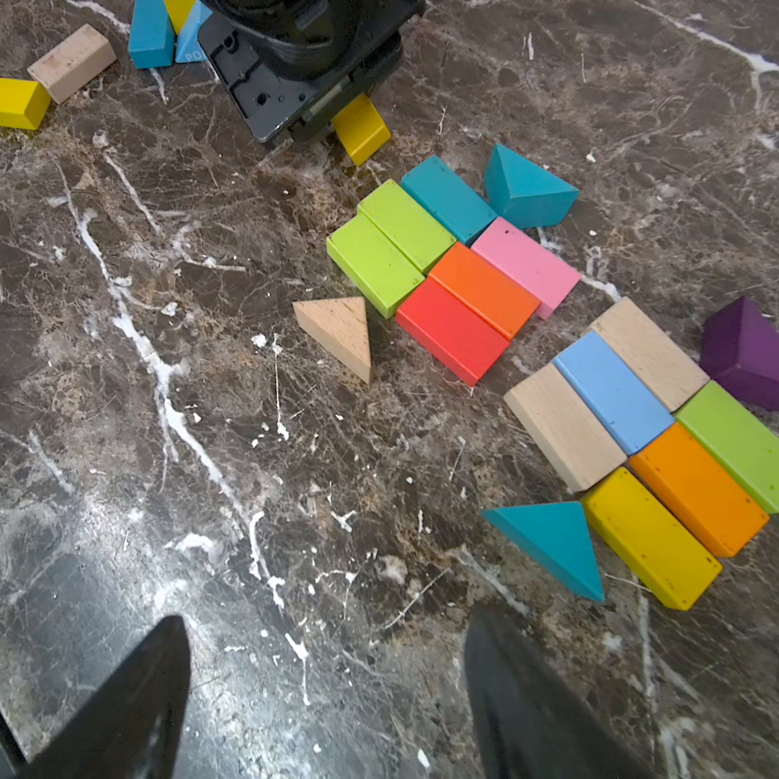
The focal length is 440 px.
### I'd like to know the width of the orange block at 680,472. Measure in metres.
About 0.033 metres.

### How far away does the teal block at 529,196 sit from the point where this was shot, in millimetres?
About 256 millimetres.

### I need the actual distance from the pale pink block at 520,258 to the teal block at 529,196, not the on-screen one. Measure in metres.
About 0.033 metres.

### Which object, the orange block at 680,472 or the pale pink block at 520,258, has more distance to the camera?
The pale pink block.

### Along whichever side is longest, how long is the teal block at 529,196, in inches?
About 2.2 inches.

